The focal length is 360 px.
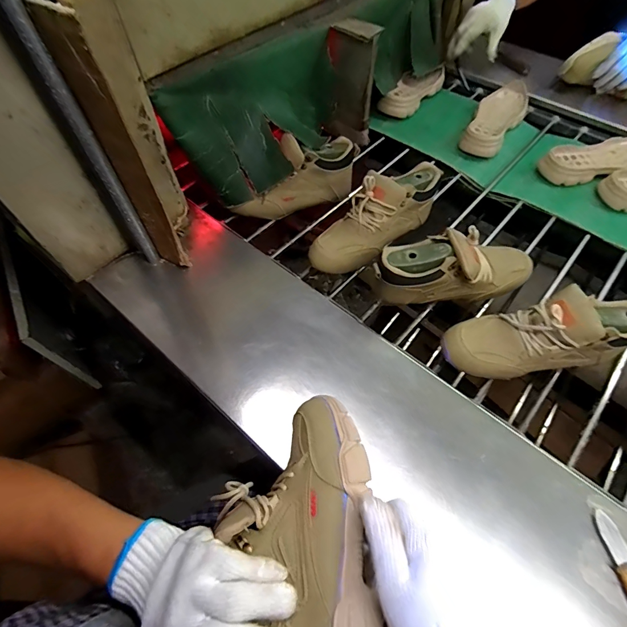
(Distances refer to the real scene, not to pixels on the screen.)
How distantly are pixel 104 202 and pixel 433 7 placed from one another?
88.5cm

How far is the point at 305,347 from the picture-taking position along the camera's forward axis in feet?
1.784

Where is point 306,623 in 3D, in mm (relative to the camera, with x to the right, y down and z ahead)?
(-5, 238, 279)

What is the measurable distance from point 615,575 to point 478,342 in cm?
28.8

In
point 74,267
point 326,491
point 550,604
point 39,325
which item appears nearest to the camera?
point 326,491

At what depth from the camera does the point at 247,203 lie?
0.689 m

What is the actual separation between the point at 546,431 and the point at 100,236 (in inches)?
38.00

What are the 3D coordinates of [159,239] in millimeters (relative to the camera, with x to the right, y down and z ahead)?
(-242, -116, 573)

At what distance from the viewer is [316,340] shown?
55.0 cm

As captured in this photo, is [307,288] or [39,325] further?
[39,325]

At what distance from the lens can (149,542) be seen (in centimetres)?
32.6

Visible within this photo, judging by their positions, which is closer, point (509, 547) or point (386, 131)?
point (509, 547)

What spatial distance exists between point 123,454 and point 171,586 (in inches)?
37.92

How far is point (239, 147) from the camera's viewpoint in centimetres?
65.0

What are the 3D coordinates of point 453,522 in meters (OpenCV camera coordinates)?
(0.164, 0.245, 0.426)

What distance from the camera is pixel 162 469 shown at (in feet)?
3.601

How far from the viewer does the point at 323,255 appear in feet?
2.022

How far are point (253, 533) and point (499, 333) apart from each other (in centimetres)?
40.5

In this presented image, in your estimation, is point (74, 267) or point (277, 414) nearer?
point (277, 414)

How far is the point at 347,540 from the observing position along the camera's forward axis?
1.035 feet

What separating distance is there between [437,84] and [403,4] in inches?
7.86

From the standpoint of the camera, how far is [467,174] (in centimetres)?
79.0

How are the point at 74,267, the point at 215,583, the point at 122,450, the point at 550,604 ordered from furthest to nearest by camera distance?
the point at 122,450 → the point at 74,267 → the point at 550,604 → the point at 215,583
